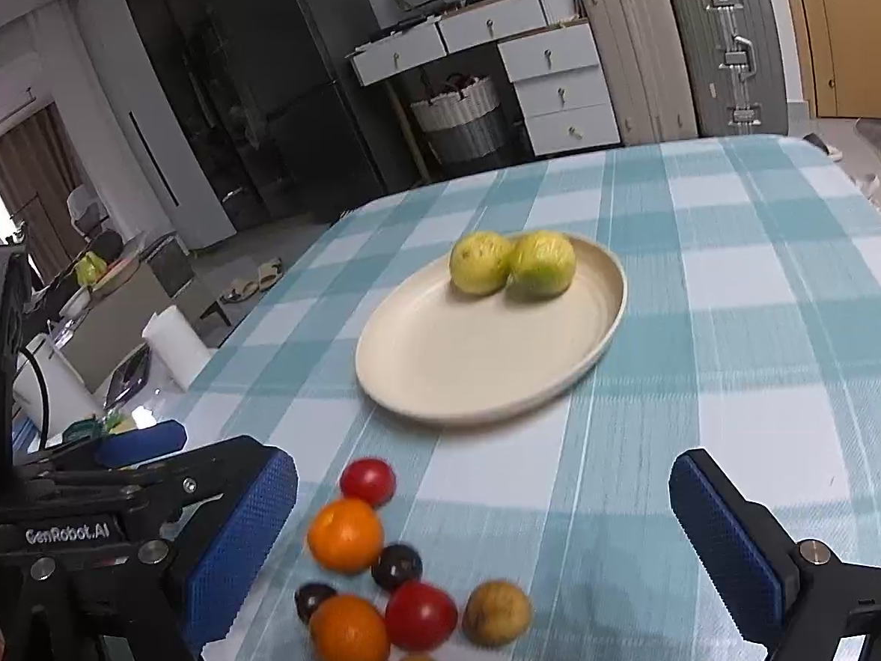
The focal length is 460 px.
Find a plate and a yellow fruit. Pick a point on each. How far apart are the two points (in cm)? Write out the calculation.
Plate: pixel (443, 355), depth ≈ 33.1 cm
Yellow fruit: pixel (480, 254), depth ≈ 34.6 cm
Difference across the image ≈ 8.0 cm
Depth difference = 34.6 - 33.1 = 1.5 cm
Straight-line distance = √(difference across the image² + depth difference²) = √(8.0² + 1.5²) = 8.1 cm
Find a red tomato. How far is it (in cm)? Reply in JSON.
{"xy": [422, 616], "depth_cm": 16.2}
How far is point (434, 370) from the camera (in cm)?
32.3
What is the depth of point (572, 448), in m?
0.237
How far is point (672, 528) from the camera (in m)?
0.182
